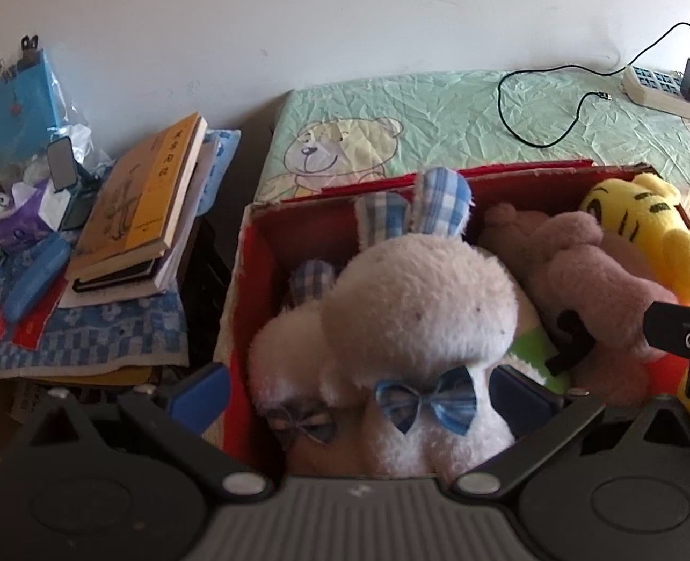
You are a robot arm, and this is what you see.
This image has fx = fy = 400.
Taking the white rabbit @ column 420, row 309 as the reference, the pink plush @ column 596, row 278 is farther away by 2.5 cm.
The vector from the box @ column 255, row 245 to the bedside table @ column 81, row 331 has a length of 31.3 cm.
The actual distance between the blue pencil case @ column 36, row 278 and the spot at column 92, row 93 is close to 36.5 cm.
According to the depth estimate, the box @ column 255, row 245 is 25.2 cm from the camera.
